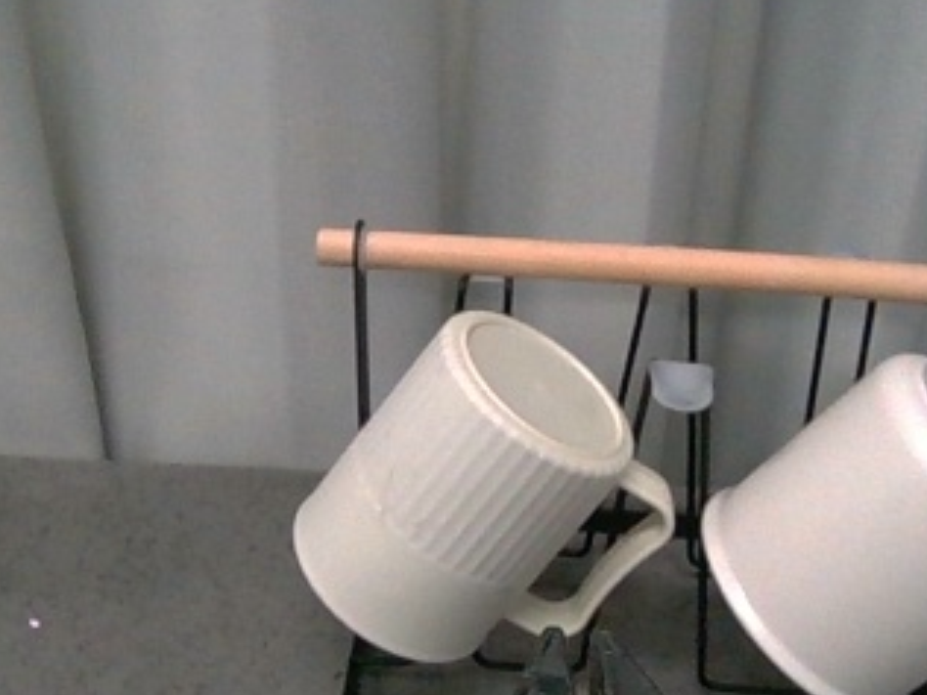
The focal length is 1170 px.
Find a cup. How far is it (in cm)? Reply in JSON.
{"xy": [429, 532], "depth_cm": 36.5}
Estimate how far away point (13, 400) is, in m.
0.57
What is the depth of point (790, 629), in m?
0.36
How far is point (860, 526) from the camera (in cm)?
35.1
